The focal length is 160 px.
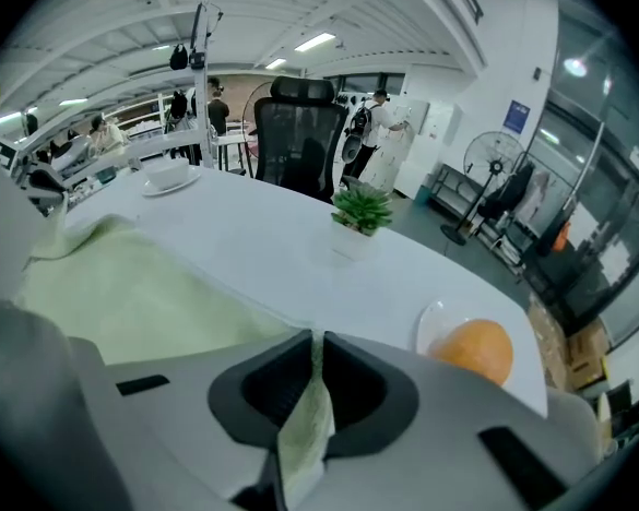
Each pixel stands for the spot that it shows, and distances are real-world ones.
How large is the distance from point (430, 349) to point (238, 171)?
0.868 metres

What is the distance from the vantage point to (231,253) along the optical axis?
18.7 cm

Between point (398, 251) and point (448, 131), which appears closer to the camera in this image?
point (398, 251)

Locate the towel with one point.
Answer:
[130, 295]

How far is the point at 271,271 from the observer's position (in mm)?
180

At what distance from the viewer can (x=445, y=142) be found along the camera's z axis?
5.877 ft

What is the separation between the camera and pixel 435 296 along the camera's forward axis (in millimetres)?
185

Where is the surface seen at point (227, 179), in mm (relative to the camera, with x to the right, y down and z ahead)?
(-214, -177, 333)

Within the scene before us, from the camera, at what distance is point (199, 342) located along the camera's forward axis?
125 millimetres

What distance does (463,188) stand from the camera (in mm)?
1908

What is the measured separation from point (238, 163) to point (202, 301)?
3.430 metres

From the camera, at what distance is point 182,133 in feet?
2.673

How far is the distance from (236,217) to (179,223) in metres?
0.096

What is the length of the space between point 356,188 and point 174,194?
0.365 meters

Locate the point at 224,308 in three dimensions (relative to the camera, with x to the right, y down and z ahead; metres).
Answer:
(-0.091, 0.051, 0.140)

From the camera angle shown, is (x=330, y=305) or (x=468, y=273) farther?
(x=468, y=273)

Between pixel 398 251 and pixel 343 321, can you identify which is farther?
pixel 398 251

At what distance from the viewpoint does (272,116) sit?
28.31 inches
